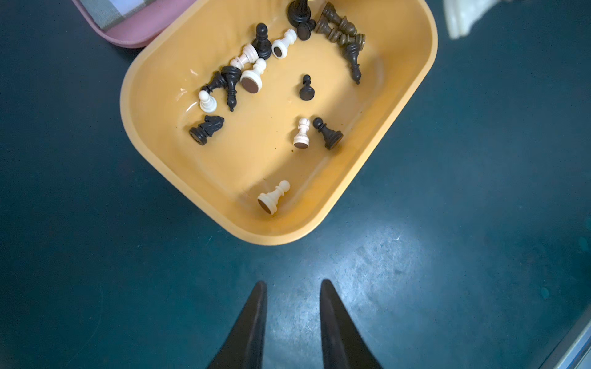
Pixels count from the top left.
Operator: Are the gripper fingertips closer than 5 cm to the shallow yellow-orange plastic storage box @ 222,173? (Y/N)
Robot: N.
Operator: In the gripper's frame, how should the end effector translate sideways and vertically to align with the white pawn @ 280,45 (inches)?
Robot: Left: 0.5 in, then up: 4.2 in.
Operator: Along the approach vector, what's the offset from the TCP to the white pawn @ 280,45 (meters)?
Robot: 0.178 m.
